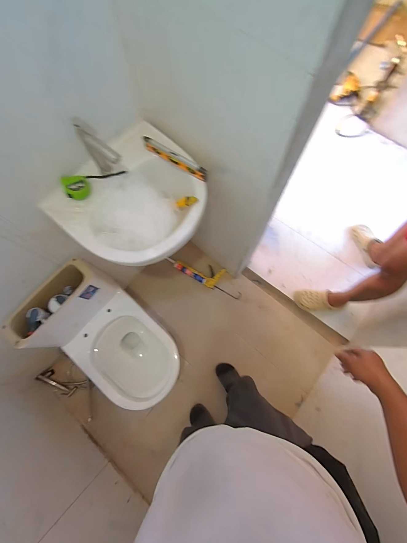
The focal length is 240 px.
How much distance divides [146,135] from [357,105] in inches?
68.62

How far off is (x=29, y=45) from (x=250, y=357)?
1477mm

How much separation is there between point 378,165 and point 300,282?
914mm

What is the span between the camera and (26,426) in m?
0.928

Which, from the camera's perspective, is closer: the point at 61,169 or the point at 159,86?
the point at 159,86

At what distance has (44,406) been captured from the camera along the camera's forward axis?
3.621 ft

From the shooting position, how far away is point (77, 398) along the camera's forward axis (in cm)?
125.7

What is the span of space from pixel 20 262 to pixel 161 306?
739mm

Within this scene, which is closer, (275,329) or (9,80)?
(9,80)

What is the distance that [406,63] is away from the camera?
1564mm

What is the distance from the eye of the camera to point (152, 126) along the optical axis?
692 mm

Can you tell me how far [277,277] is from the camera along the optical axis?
1.411m

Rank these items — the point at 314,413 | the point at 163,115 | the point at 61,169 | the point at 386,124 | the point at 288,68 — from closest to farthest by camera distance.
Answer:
the point at 288,68 → the point at 163,115 → the point at 61,169 → the point at 314,413 → the point at 386,124

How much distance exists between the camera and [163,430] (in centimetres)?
119.1

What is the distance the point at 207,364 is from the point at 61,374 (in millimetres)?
804

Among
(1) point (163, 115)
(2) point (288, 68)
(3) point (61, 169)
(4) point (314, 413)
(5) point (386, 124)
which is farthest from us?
(5) point (386, 124)

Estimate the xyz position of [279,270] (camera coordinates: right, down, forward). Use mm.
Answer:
(455, -5, 1418)

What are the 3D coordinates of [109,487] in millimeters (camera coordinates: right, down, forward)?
(-411, 947, 1039)

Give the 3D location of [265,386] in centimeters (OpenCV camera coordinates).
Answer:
(33.7, 62.0, 128.4)

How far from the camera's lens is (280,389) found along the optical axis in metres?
1.278

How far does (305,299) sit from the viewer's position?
4.404 feet

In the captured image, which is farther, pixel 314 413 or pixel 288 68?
pixel 314 413

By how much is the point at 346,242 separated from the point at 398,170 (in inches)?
22.09
